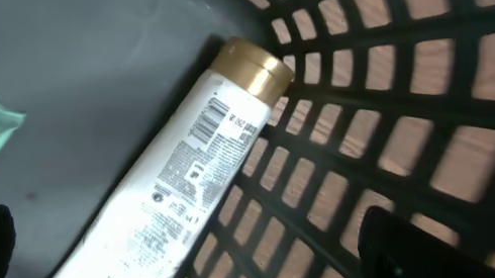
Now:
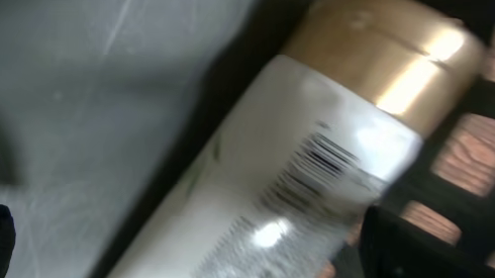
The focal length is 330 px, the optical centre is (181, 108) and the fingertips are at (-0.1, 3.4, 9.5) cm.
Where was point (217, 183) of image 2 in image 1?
[173, 125]
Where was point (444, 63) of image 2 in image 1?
[271, 71]
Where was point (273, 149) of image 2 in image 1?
[197, 106]
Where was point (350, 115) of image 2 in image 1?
[230, 91]
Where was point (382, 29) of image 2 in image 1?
[244, 56]
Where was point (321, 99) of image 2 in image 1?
[216, 82]
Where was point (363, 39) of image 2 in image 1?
[236, 59]
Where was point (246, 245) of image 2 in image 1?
[184, 157]
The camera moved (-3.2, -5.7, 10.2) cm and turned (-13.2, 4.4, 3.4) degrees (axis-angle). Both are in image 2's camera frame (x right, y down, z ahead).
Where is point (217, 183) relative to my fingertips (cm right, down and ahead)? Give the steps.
In image 1: (173, 125)
Lens distortion: small
Corrected for the turn = (173, 125) rotated by (13.2, -4.4, -3.4) degrees = (146, 49)
Parallax in y = 49 - 183 = -134 px
Pixels from centre = 49 - 108 = -59 px
Depth = (focal length * move down - pixels from centre * move ahead) / parallax = (330 * (-5.7) - (-59) * 10.2) / (-134) = (-1881 - (-601.8)) / (-134) = -1279.2 / (-134) = 9.5 cm
Right of the camera = (x - centre x) * depth / focal length = (217 - 181) * 9.5 / 330 = 1.0 cm
Down from the camera = (y - centre y) * depth / focal length = (183 - 108) * 9.5 / 330 = 2.2 cm
From the fingertips = (right, down, depth) - fingertips = (1.0, 2.2, 9.5) - (-0.1, 3.4, 9.5) = (1.1, -1.2, 0.0) cm
Is that point where the fingertips would close? maybe
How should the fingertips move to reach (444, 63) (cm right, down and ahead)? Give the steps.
In image 1: (271, 71)
Lens distortion: small
Corrected for the turn = (271, 71) rotated by (13.2, -4.4, -3.4) degrees = (244, -13)
Parallax in x = 244 - 444 = -200 px
Pixels from centre = 244 - 181 = 63 px
Depth = (focal length * move right - pixels from centre * move ahead) / parallax = (330 * (-3.2) - 63 * 10.2) / (-200) = (-1056 - 642.6) / (-200) = -1698.6 / (-200) = 8.5 cm
Right of the camera = (x - centre x) * depth / focal length = (444 - 181) * 8.5 / 330 = 6.8 cm
Down from the camera = (y - centre y) * depth / focal length = (63 - 108) * 8.5 / 330 = -1.2 cm
From the fingertips = (right, down, depth) - fingertips = (6.8, -1.2, 8.5) - (-0.1, 3.4, 9.5) = (6.9, -4.6, -1.0) cm
Is that point where the fingertips would close? no
